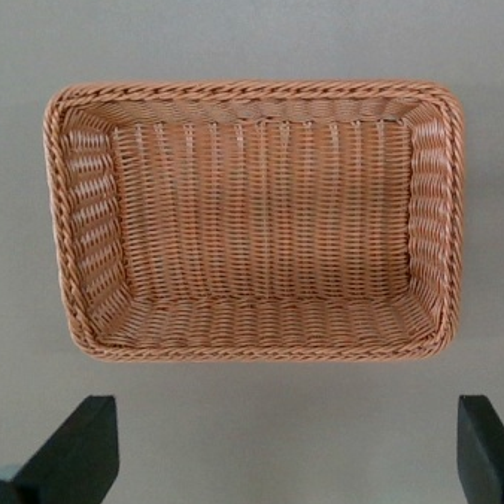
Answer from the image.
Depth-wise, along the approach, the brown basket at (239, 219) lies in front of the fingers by 381 mm.
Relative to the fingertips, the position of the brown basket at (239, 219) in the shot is higher.
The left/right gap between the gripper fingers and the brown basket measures 71 mm left.
